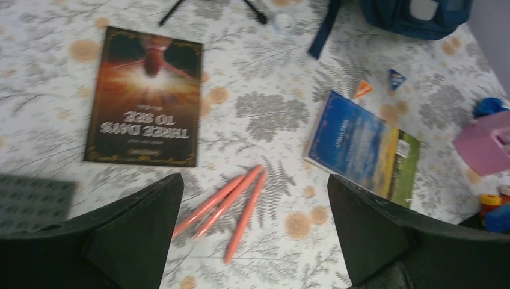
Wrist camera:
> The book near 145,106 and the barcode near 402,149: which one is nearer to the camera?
the book
